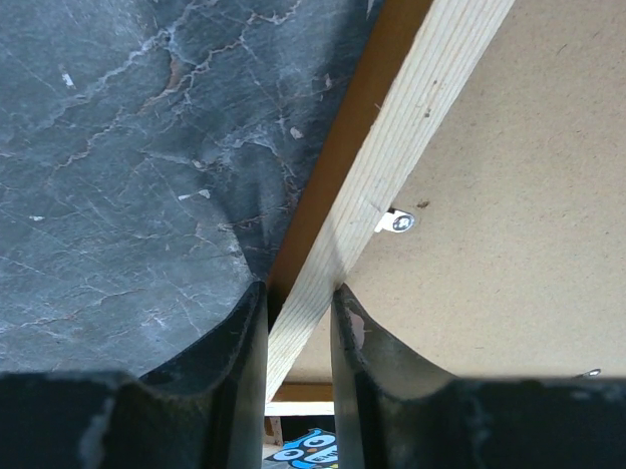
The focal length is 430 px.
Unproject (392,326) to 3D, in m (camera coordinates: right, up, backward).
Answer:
(0.034, -0.039, -0.185)

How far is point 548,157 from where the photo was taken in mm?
126

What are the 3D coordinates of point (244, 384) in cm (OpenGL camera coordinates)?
(-1.3, -2.9, -8.3)

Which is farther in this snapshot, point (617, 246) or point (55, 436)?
point (617, 246)

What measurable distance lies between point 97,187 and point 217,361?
0.06 meters

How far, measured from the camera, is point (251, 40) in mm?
94

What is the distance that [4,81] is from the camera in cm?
9.1

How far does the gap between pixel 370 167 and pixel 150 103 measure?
0.175ft

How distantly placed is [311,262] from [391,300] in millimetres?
61

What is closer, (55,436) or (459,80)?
(55,436)

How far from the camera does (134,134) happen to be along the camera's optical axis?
105 millimetres

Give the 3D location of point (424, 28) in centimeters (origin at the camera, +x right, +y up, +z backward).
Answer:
(2.1, 3.9, -8.1)

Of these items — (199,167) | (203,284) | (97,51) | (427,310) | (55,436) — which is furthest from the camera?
(427,310)

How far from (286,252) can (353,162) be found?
46 millimetres

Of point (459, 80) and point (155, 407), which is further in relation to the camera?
point (459, 80)

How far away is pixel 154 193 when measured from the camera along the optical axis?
0.12 m

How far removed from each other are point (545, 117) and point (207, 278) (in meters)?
0.11

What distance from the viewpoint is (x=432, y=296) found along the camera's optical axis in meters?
0.17

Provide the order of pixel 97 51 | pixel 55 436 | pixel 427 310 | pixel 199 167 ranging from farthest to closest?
1. pixel 427 310
2. pixel 199 167
3. pixel 97 51
4. pixel 55 436

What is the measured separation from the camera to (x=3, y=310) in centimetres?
14.4

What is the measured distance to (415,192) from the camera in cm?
12.9

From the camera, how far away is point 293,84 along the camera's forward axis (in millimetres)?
103

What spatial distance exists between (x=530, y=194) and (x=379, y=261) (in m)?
0.05
